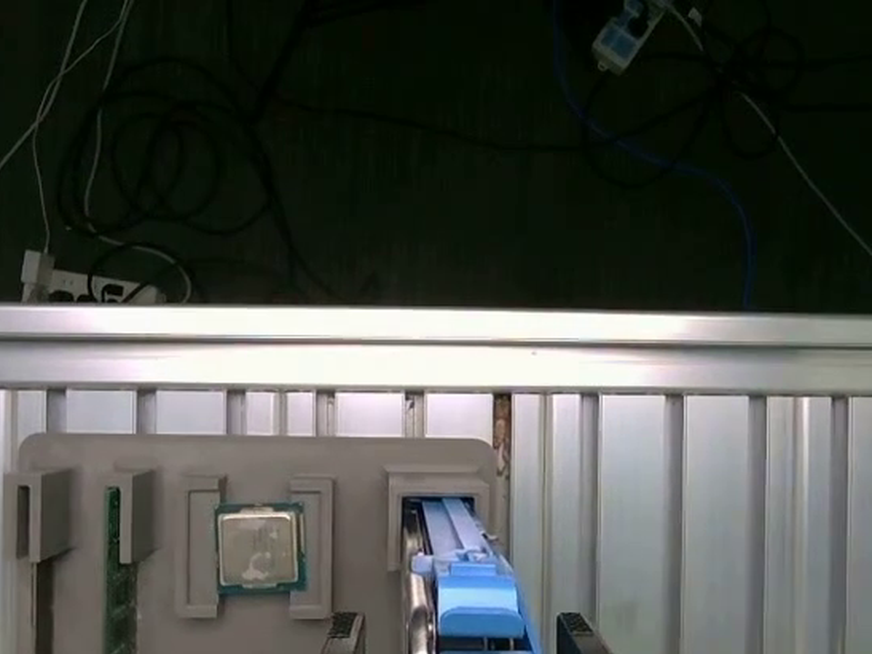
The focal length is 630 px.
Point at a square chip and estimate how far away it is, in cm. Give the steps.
Pixel: (260, 541)
Opposite edges: (258, 505), (262, 592)
Size in the image = √((262 − 258)² + (592 − 505)²) = 87 px
True size ≈ 3.7 cm
Distance from the camera = focal length × true size / size in the image = 630 × 3.7 / 87 = 26.8 cm
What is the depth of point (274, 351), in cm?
28.1
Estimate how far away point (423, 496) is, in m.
0.242
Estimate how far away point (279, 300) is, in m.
1.094
